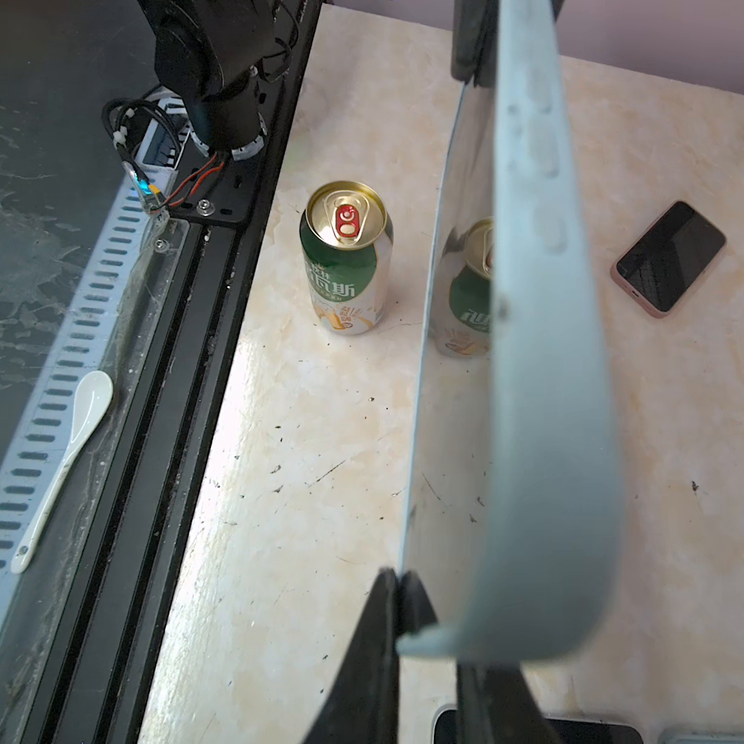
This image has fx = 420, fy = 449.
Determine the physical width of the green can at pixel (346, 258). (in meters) 0.062 meters
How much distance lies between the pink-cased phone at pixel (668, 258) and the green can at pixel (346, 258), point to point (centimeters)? 36.2 centimeters
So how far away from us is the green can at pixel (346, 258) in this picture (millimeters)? 277 millimeters
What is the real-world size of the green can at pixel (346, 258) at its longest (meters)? 0.115 meters
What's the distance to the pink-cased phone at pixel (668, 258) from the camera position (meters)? 0.453 meters
